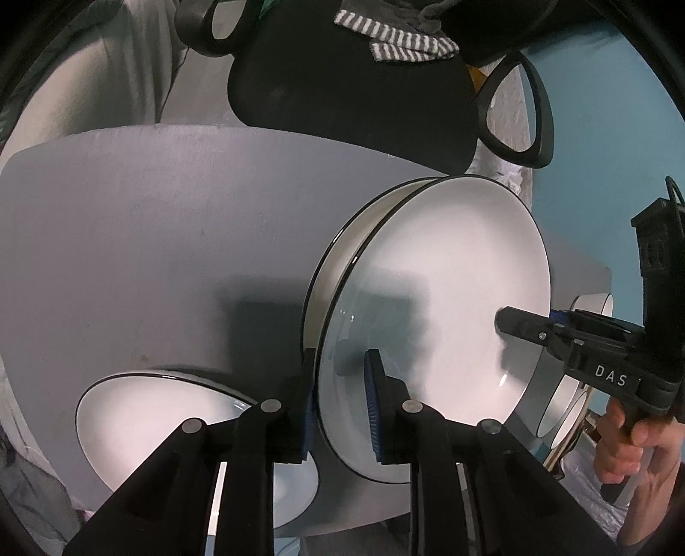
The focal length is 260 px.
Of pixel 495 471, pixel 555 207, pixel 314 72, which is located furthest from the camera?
pixel 555 207

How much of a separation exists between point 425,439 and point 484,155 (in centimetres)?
75.3

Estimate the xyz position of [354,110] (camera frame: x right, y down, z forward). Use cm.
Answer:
(2.2, -27.7, 34.5)

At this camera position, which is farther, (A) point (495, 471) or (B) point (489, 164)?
(B) point (489, 164)

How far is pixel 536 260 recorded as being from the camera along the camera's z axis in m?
0.143

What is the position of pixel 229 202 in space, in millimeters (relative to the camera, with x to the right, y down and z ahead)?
(-60, -46, 127)

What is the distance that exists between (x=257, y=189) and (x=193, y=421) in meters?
0.115

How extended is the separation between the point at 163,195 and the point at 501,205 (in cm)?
19.2

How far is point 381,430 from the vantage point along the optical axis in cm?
7.1

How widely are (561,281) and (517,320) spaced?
198 millimetres

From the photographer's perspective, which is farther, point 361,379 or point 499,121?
point 499,121

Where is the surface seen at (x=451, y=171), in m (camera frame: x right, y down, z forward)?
(0.205, -0.215, 0.422)

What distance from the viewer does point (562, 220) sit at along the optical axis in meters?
0.492

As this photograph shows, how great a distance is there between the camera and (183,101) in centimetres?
59.5

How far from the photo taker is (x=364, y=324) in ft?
0.423

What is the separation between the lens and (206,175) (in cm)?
11.9

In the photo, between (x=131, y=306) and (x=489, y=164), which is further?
(x=489, y=164)

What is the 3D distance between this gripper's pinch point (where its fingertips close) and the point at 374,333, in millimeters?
21

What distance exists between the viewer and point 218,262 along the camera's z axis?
132 mm

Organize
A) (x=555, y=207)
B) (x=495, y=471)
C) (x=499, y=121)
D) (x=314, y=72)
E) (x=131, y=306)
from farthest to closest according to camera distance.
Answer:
1. (x=499, y=121)
2. (x=555, y=207)
3. (x=314, y=72)
4. (x=131, y=306)
5. (x=495, y=471)

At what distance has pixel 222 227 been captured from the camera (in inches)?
5.06

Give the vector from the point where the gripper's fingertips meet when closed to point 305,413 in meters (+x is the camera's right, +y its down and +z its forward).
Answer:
(-0.011, 0.006, -0.052)

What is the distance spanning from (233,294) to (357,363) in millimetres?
77

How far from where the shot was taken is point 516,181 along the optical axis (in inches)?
22.85

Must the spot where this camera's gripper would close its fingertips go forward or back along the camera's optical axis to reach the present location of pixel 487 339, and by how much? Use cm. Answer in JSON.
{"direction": "forward", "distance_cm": 3.8}

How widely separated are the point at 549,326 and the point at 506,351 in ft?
0.168

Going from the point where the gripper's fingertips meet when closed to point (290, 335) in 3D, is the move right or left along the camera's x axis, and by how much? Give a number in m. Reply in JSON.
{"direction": "left", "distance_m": 0.030}
